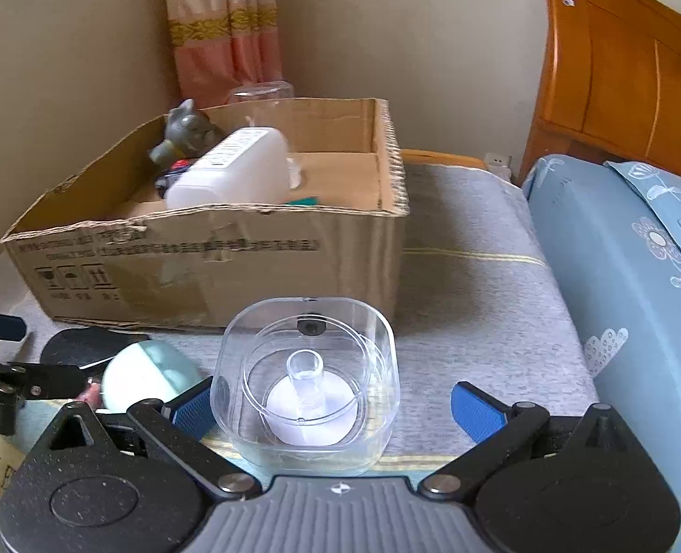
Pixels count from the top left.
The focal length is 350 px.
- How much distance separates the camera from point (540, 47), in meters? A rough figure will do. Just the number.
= 0.72
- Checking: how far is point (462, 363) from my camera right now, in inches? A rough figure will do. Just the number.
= 7
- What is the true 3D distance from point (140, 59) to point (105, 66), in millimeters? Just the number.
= 110
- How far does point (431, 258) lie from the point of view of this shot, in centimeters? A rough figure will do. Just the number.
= 24
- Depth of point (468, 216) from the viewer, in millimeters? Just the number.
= 285
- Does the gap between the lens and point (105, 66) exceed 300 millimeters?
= yep
